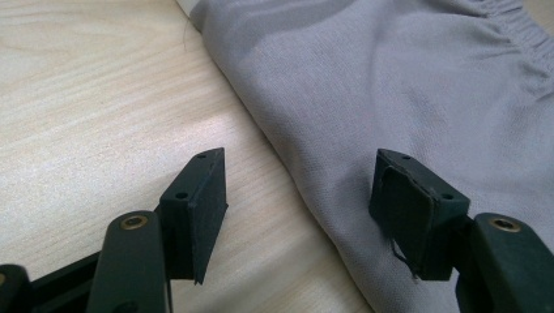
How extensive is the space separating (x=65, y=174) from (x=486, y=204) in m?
0.170

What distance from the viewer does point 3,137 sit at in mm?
102

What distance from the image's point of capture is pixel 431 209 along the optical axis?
0.070 metres

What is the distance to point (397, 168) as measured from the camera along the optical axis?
85 mm

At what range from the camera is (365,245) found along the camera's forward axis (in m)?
0.092

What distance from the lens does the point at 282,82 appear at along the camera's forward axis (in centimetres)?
10.2

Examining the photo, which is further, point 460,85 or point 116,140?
point 460,85

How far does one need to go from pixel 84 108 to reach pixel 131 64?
29 mm

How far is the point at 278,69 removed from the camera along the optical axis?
0.105m

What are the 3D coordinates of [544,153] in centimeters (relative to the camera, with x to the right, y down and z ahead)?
(14.2, -0.2, 15.0)

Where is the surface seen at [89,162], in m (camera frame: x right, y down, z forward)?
(-0.071, 0.002, 0.106)

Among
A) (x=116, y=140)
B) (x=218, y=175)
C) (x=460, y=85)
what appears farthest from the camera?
(x=460, y=85)

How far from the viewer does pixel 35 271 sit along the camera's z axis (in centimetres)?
8.9

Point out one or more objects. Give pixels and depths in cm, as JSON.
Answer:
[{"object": "garment", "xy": [392, 98], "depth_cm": 13.2}]

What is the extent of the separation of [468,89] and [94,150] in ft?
0.608

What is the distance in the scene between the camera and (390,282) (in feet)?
0.293

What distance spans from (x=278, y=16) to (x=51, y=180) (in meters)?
0.109

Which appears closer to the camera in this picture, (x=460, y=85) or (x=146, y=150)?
(x=146, y=150)
